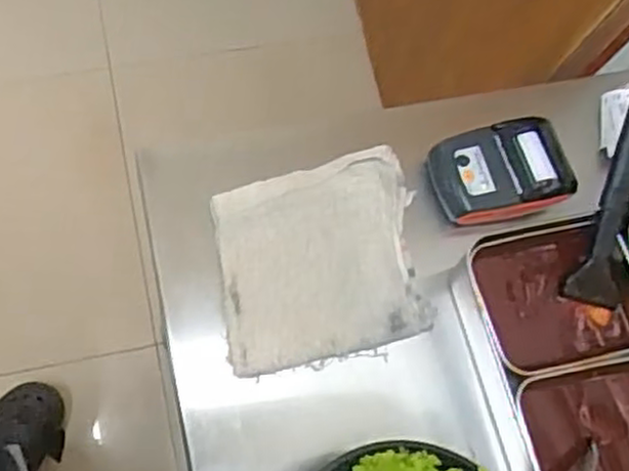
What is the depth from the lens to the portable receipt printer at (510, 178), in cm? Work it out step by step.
Opposite edges: (431, 191), (565, 155)
Actual size across the view ≈ 12.0 cm
Size in pixels = √((565 − 431)² + (191 − 155)²) = 139 px
Focal length ≈ 750 px
Distance from the camera = focal length × actual size / size in pixels = 750 × 12.0 / 139 = 64.7 cm
